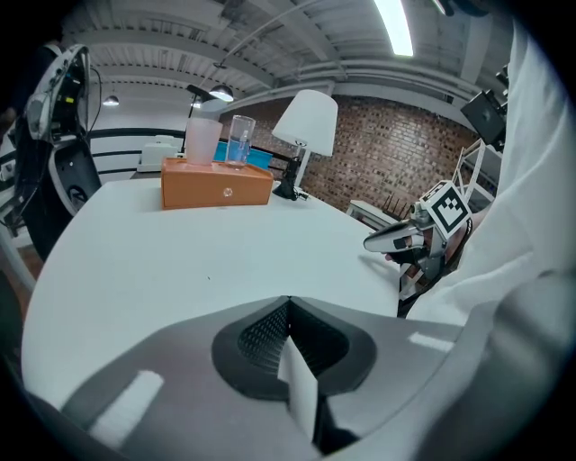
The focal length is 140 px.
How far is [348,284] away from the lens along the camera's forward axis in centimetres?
18.1

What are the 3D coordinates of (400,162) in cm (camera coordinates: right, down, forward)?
(154.4, -91.7, 144.6)

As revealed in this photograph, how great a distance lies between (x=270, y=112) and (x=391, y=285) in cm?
417.9

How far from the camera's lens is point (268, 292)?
13.6 cm

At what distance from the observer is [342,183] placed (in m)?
2.09

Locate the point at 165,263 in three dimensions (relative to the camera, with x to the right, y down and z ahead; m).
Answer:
(-0.134, 0.037, 0.117)

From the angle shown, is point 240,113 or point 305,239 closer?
point 305,239

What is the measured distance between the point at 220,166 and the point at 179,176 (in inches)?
5.16

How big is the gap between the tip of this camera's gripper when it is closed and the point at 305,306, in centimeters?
2.1

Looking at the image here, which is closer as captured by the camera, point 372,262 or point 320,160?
point 372,262

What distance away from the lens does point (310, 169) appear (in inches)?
95.28

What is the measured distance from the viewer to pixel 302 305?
91mm

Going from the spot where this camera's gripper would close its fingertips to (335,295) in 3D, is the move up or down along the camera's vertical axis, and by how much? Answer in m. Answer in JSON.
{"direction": "down", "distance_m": 0.030}

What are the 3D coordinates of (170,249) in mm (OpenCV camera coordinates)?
(-142, 25, 135)

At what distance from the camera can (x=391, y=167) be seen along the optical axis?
5.066 feet

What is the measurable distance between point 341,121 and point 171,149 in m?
2.50

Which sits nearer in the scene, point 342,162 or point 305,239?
point 305,239

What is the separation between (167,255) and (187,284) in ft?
0.17

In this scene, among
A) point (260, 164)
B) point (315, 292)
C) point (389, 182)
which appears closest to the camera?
point (315, 292)

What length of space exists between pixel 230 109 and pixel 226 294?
249.97 inches

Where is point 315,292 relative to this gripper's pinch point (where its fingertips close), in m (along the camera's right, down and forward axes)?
(0.025, 0.022, 0.044)

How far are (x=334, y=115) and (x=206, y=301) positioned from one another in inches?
21.17

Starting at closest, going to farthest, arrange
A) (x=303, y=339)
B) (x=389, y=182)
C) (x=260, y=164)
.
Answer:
(x=303, y=339), (x=260, y=164), (x=389, y=182)

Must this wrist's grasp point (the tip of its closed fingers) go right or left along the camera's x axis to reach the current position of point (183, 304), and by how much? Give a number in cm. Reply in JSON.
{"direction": "left", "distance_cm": 9.9}

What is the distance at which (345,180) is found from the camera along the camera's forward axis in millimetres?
2048

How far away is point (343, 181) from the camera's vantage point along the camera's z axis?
81.57 inches

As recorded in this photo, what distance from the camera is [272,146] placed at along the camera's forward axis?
9.859 ft
